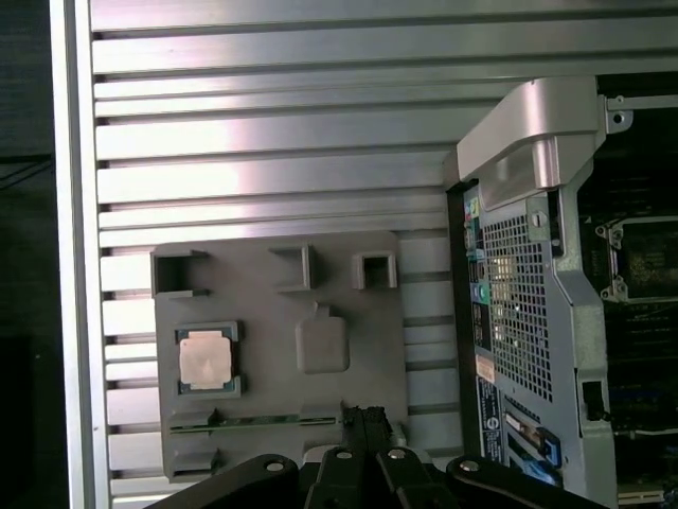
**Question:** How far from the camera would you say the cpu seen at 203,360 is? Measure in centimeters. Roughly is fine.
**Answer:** Approx. 35 centimeters

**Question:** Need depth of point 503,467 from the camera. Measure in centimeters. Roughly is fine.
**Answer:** Approx. 11 centimeters

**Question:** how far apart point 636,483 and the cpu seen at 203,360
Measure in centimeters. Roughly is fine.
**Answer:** Approx. 38 centimeters

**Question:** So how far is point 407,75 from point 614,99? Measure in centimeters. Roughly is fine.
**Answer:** Approx. 21 centimeters

